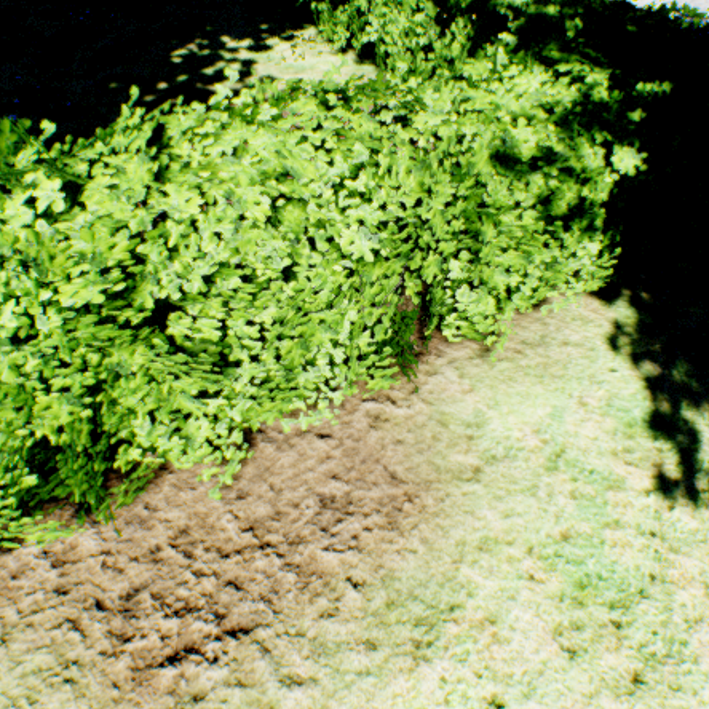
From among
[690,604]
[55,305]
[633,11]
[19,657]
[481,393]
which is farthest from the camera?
[633,11]

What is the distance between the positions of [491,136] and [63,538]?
3.99 m

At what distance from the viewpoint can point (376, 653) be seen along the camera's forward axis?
3308mm

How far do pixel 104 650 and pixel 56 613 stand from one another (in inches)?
15.7

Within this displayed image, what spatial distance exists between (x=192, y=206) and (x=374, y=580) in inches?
104

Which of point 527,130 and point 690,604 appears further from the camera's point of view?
point 690,604

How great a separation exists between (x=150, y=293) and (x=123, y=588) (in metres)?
2.03

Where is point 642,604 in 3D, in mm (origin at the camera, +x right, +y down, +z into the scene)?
(1916, 1630, 3592)

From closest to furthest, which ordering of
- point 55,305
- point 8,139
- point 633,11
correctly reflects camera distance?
point 55,305
point 8,139
point 633,11

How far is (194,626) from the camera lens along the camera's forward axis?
3.33m

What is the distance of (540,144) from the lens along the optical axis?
3478 millimetres

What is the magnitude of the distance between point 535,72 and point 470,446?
326cm

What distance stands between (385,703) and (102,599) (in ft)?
6.02

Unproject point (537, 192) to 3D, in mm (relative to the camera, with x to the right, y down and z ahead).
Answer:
(1363, -1227, 3706)

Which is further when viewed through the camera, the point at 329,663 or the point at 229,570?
the point at 229,570

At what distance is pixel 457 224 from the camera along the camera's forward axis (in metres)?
3.42

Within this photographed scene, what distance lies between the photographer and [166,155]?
2.78 m

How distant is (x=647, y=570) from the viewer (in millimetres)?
3731

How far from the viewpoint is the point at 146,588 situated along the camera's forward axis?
344 cm

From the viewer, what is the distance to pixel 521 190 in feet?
12.0

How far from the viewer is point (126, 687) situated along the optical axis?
123 inches

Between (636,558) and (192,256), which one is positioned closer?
(192,256)

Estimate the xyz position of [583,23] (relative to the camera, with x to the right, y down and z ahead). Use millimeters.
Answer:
(2778, -4037, 5820)
